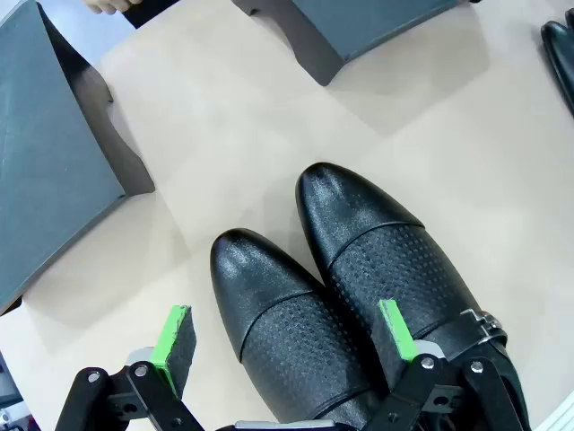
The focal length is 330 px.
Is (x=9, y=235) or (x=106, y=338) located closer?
(x=9, y=235)

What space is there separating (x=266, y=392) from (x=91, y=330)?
0.618 feet

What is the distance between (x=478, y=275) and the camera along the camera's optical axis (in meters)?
0.23

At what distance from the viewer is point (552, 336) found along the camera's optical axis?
8.55 inches

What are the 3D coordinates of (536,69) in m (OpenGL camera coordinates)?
(0.272, 0.164, -0.250)

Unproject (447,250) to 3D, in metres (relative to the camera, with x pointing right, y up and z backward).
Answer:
(0.130, -0.024, -0.240)

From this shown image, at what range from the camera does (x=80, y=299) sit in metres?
0.27

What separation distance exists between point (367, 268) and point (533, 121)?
0.23 metres

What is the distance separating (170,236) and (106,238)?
0.07m

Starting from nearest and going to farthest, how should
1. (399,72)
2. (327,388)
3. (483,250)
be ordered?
(327,388)
(483,250)
(399,72)

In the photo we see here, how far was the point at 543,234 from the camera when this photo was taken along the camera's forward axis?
0.23 m

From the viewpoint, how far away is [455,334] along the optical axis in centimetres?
15.5

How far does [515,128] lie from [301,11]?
0.22m

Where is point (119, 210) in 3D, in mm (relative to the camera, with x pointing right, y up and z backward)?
(-154, 9, -274)

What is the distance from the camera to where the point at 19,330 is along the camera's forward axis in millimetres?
274

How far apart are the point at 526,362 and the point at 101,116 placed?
43.8 centimetres

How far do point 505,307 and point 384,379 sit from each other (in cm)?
14.5

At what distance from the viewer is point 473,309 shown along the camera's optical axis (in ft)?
0.55

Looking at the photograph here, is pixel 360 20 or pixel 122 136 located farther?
pixel 122 136

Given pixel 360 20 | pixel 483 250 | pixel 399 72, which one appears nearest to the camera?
pixel 360 20

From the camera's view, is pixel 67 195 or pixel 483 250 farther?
pixel 483 250

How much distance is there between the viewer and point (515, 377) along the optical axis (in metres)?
0.14

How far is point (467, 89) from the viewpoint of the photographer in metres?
0.26
